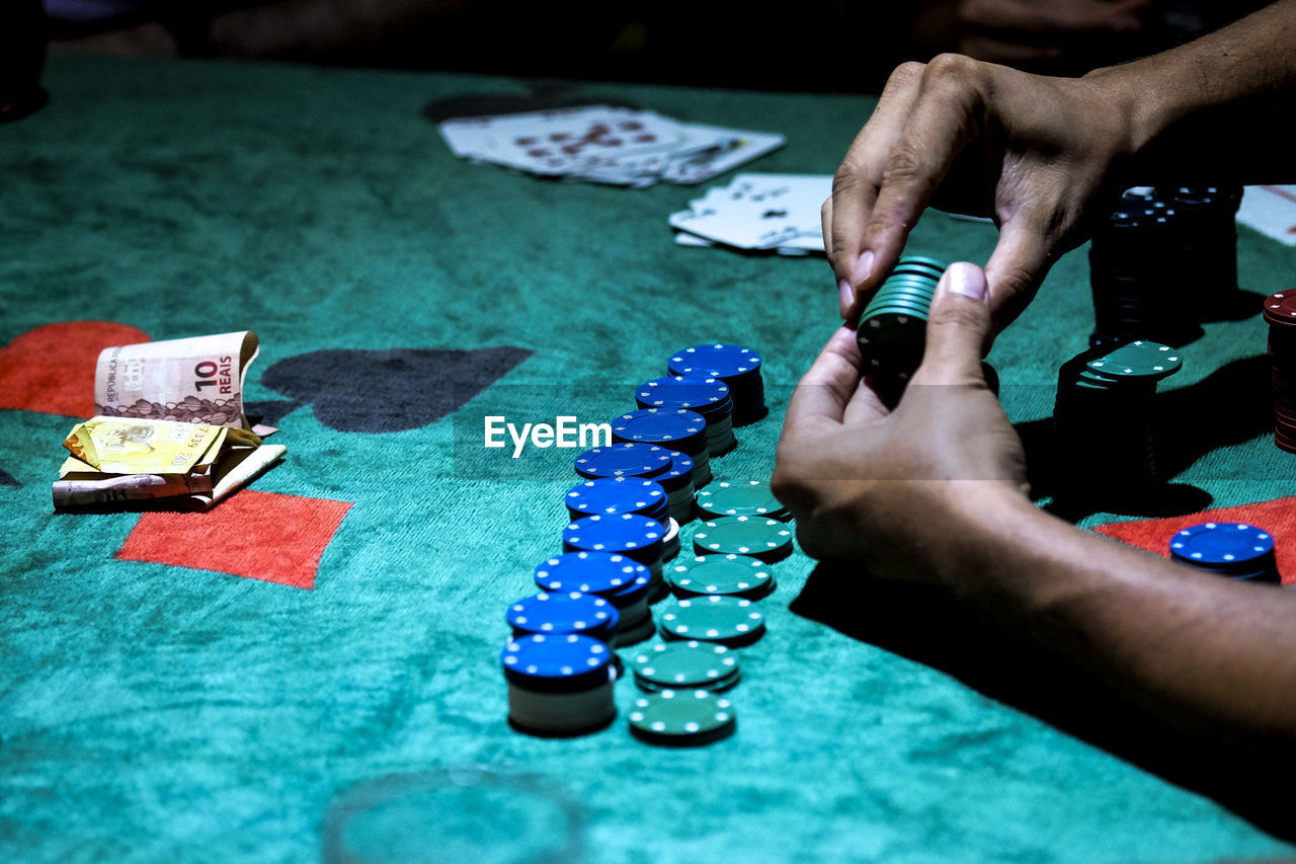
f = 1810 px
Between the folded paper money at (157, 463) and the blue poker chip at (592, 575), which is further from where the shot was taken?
The folded paper money
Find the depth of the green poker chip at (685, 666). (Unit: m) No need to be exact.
Approximately 0.62 m
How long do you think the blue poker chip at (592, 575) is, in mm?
Approximately 41 mm
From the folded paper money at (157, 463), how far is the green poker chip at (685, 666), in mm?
Approximately 260 mm
